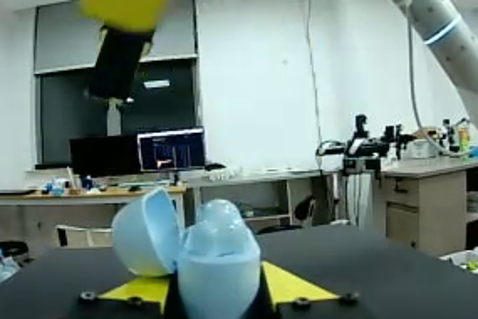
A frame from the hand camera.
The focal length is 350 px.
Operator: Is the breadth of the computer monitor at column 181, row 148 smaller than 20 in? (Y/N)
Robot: Y
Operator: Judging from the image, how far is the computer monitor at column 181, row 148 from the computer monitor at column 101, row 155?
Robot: ~27.3 in
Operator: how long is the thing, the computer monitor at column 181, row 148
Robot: ~21.5 in
